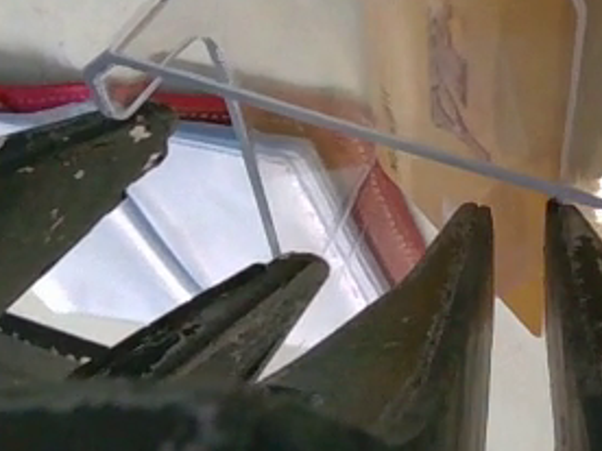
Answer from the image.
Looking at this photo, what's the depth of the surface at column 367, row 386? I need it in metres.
0.080 m
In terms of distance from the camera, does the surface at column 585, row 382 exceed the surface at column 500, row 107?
No
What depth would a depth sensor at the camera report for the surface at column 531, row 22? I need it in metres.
0.127 m
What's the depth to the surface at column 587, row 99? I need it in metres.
0.130 m
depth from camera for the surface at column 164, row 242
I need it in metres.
0.283 m
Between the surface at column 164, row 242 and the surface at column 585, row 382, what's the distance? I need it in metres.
0.214 m
